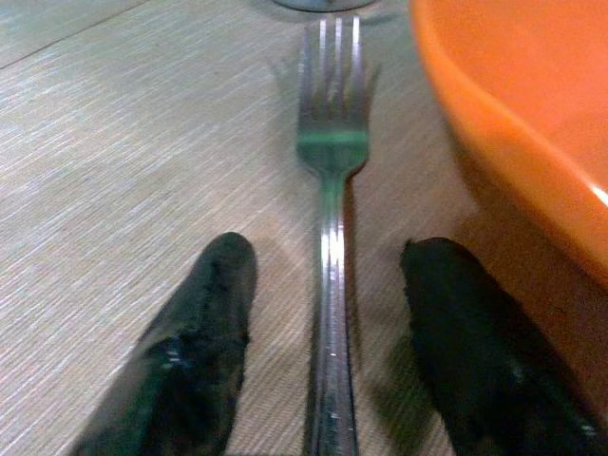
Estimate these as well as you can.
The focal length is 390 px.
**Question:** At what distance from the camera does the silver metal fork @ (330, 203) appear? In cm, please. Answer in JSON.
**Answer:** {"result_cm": 11.1}

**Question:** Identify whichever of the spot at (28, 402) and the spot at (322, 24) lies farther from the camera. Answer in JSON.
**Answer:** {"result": "spot at (322, 24)"}

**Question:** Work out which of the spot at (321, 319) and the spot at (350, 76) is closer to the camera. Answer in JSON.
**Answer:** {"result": "spot at (321, 319)"}

